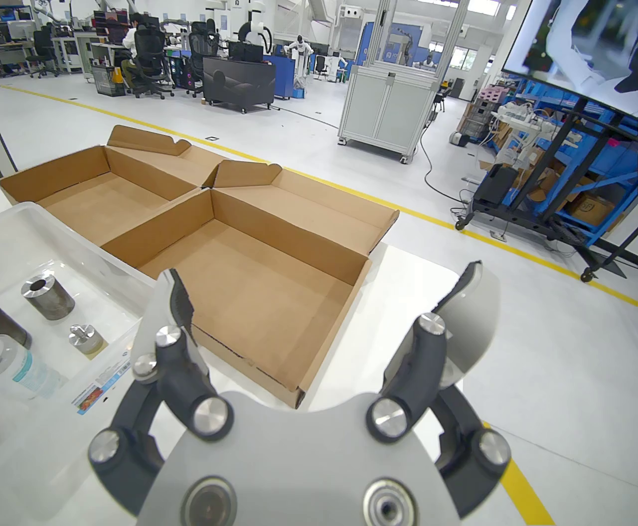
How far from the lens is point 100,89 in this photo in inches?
131.30

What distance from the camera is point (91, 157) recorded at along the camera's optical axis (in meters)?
0.515

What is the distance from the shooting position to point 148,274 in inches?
14.60

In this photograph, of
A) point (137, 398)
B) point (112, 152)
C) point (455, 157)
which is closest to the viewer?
point (137, 398)

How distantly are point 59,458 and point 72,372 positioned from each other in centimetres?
11.6

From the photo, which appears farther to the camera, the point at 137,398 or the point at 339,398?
the point at 339,398

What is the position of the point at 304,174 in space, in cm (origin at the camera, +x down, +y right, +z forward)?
(-73.3, -2.9, 214.8)

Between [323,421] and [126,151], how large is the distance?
0.696 meters

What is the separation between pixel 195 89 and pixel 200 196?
14.968 feet

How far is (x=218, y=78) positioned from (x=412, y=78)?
2516 millimetres

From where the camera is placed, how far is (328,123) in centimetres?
364.8

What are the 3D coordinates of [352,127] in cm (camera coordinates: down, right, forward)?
(-156.7, 55.4, 287.3)

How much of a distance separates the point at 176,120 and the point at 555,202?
12.506 feet

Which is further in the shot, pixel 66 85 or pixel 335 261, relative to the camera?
pixel 66 85

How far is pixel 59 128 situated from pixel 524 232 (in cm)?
446.4

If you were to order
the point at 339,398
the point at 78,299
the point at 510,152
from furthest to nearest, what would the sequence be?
the point at 510,152 > the point at 78,299 > the point at 339,398

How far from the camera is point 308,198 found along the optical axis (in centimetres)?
59.3

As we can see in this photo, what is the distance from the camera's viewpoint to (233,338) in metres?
0.315

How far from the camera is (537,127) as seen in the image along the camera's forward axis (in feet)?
5.166

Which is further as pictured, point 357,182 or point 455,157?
point 455,157

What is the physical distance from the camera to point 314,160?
242.5cm

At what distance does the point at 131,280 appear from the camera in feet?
0.857

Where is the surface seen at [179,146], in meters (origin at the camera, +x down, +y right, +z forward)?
(-0.318, -0.372, 0.687)
